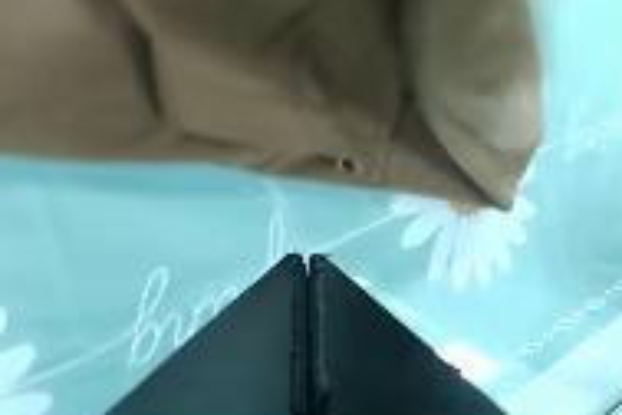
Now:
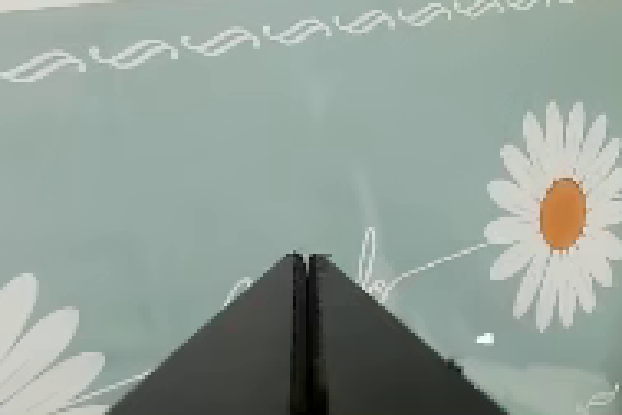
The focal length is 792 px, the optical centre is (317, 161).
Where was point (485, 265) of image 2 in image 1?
[395, 235]
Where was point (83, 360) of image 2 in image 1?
[18, 355]
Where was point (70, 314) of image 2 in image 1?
[0, 316]
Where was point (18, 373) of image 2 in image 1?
out of view
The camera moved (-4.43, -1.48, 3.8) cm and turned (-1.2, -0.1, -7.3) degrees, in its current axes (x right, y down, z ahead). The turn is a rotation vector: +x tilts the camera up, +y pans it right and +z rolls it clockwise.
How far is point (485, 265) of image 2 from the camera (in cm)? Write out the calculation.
Same point in image 1: (395, 235)
Lens distortion: small
With the camera's turn undone = (395, 235) rotated by (1.2, 0.1, 7.3) degrees = (387, 228)
Shift in x = 387 - 485 = -98 px
Pixels from centre = 387 - 317 = 70 px
Depth = (focal length · move right - pixels from centre · move ahead) / shift = (792 · (-4.43) - 70 · 3.8) / (-98) = (-3508.56 - 266) / (-98) = -3774.56 / (-98) = 38.5 cm
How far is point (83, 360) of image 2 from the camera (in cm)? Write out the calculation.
Same point in image 1: (18, 355)
Lens distortion: small
With the camera's turn undone = (18, 355) rotated by (1.2, 0.1, 7.3) degrees = (0, 298)
Shift in x = 0 - 83 = -83 px
Pixels from centre = 0 - 317 = -317 px
Depth = (focal length · move right - pixels from centre · move ahead) / shift = (792 · (-4.43) - (-317) · 3.8) / (-83) = (-3508.56 - (-1204.6)) / (-83) = -2303.96 / (-83) = 27.8 cm
